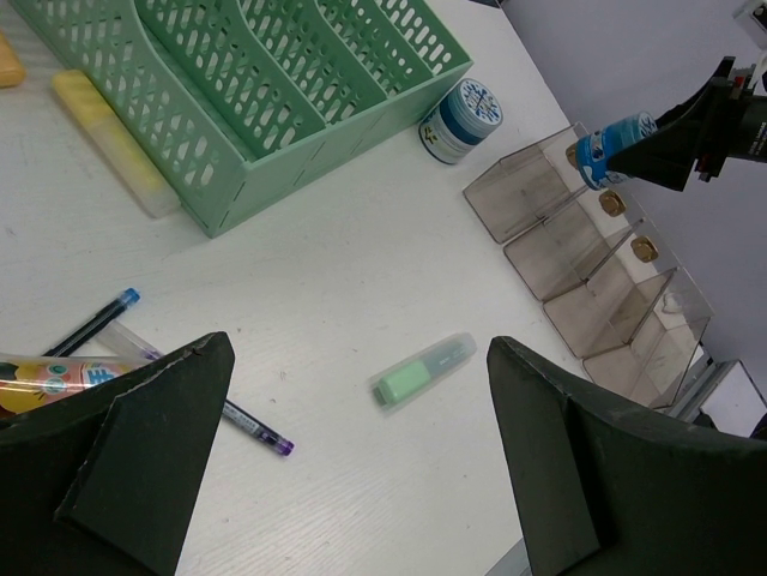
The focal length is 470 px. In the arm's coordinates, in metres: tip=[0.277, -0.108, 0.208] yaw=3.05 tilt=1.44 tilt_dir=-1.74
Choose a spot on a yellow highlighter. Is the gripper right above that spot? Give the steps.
Yellow highlighter: pixel (73, 87)
Where the gripper would land: (206, 451)
Error right in the picture ≈ -0.140 m
Error up in the picture ≈ 0.224 m
Picture right, in the arm's axes = (cos(yaw), sin(yaw)) = (cos(3.05), sin(3.05)) = (-0.996, 0.091)
Picture up, in the arm's axes = (-sin(yaw), cos(yaw)) = (-0.091, -0.996)
Move = error right × picture right + error up × picture up = -0.140 × (-0.996, 0.091) + 0.224 × (-0.091, -0.996) = (0.119, -0.236) m
Target = tip + move = (0.277, -0.108) + (0.119, -0.236) = (0.396, -0.344) m
Distance to move = √(0.119² + (-0.236)²) = 0.264 m
Lined up (within 0.02 m)? 0.264 ≥ 0.02, so no
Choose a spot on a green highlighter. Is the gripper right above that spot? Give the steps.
Green highlighter: pixel (433, 365)
Where the gripper would land: (206, 451)
Error right in the picture ≈ 0.170 m
Error up in the picture ≈ 0.087 m
Picture right, in the arm's axes = (cos(yaw), sin(yaw)) = (cos(3.05), sin(3.05)) = (-0.996, 0.091)
Picture up, in the arm's axes = (-sin(yaw), cos(yaw)) = (-0.091, -0.996)
Move = error right × picture right + error up × picture up = 0.170 × (-0.996, 0.091) + 0.087 × (-0.091, -0.996) = (-0.177, -0.071) m
Target = tip + move = (0.277, -0.108) + (-0.177, -0.071) = (0.100, -0.179) m
Distance to move = √((-0.177)² + (-0.071)²) = 0.191 m
Lined up (within 0.02 m)? 0.191 ≥ 0.02, so no
